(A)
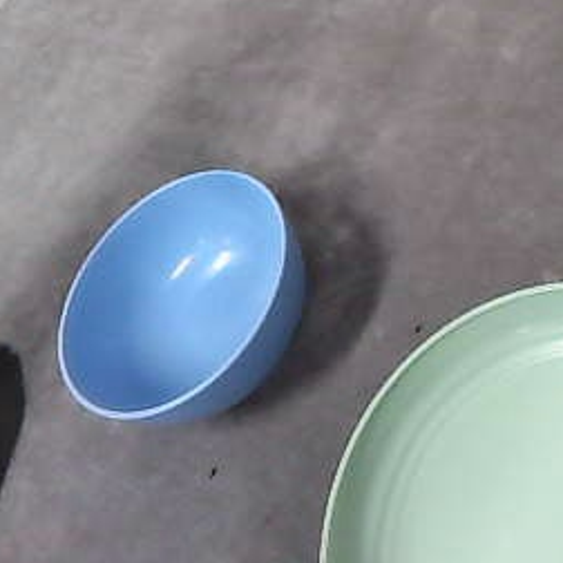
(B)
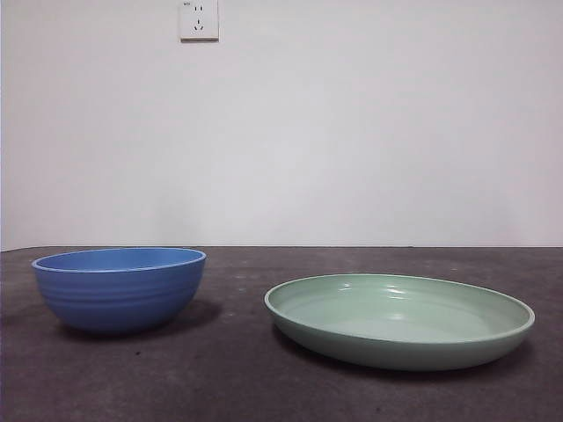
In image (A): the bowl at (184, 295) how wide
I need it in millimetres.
132 mm

